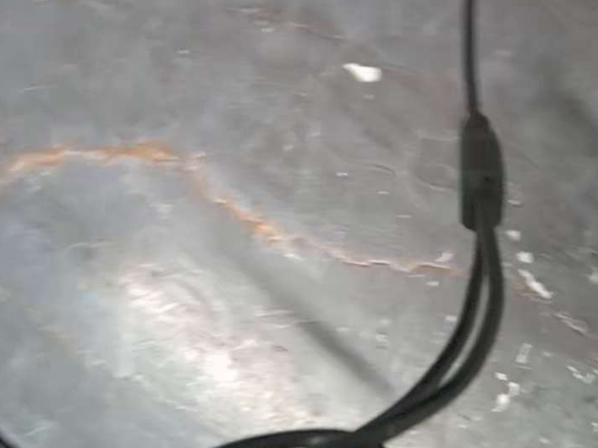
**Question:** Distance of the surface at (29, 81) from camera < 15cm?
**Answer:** no

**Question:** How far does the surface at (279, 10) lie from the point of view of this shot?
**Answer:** 22.5cm

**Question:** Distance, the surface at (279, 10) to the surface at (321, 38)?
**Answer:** 1.8cm

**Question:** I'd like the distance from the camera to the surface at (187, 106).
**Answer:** 23.2cm

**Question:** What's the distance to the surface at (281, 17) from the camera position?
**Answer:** 22.4cm

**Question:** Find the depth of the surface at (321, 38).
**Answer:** 22.0cm

